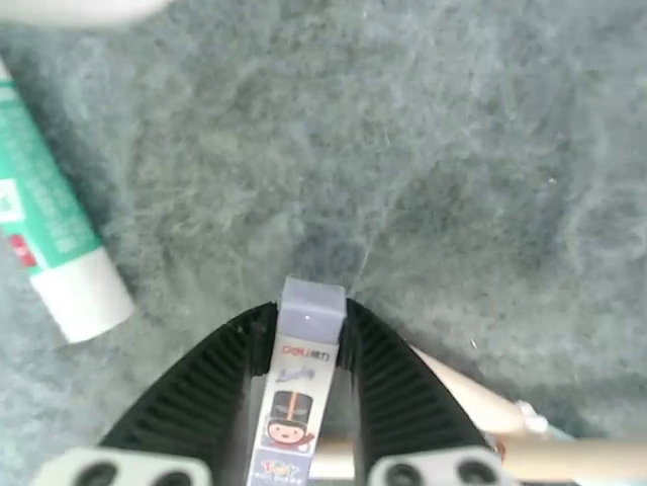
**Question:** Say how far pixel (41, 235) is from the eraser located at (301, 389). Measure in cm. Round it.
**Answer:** 8

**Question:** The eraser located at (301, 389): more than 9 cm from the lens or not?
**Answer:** Yes.

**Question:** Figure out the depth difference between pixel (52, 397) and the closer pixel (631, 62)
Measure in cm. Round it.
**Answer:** 4

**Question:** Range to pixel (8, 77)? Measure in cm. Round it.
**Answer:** 11

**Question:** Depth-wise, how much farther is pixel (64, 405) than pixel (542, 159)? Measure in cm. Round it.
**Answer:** 3

